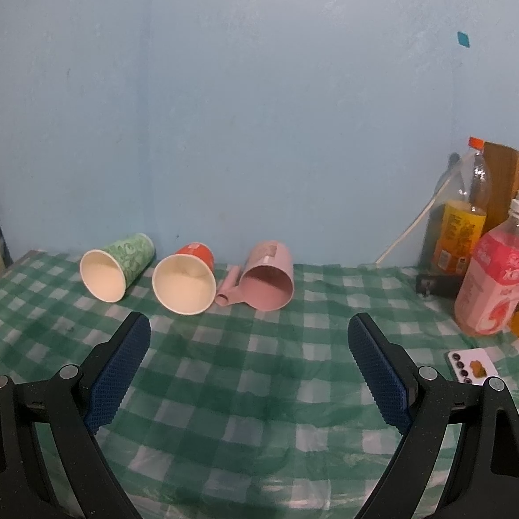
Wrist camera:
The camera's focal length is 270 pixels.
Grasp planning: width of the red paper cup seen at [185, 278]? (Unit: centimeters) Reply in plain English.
I'd put it at 8.7 centimeters.
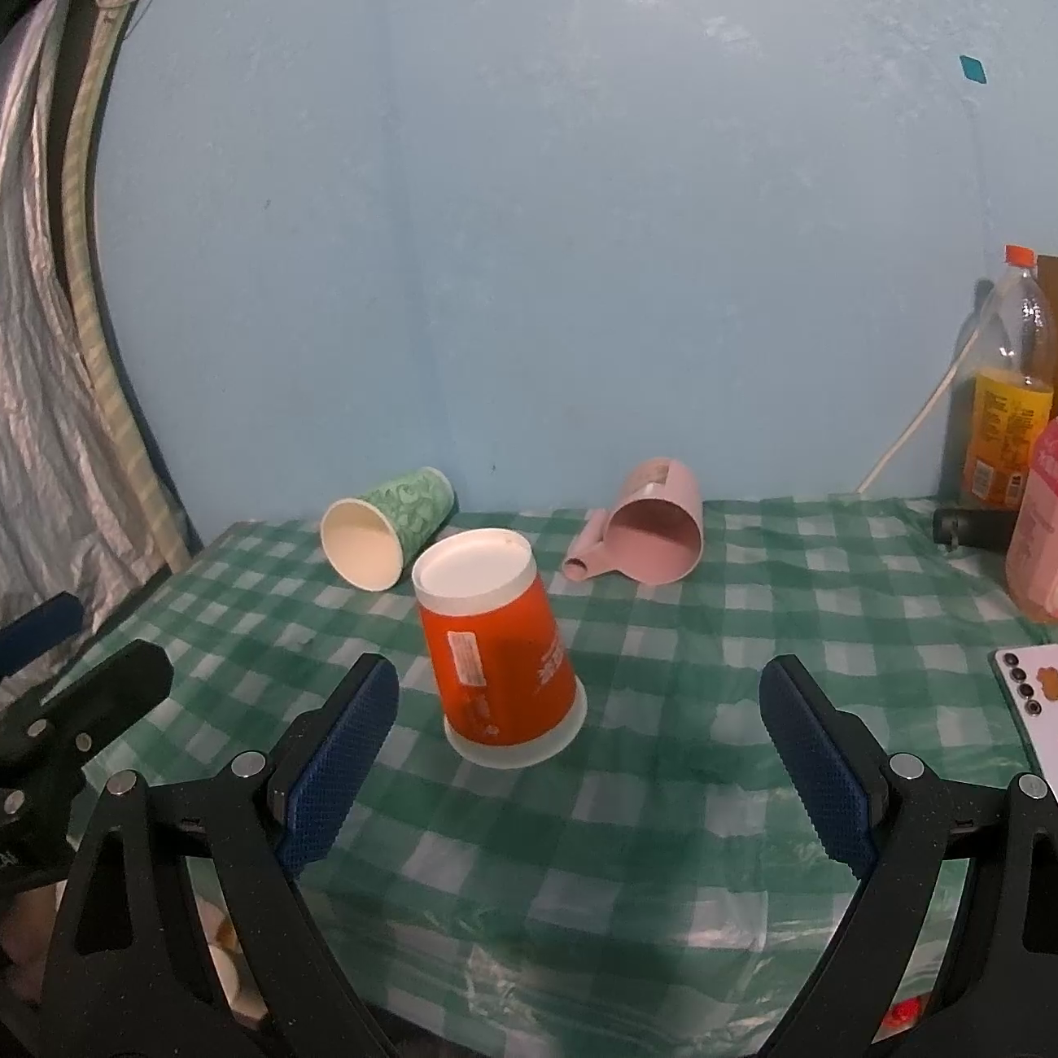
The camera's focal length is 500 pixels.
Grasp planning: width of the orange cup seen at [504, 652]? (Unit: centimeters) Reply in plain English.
I'd put it at 6.6 centimeters.
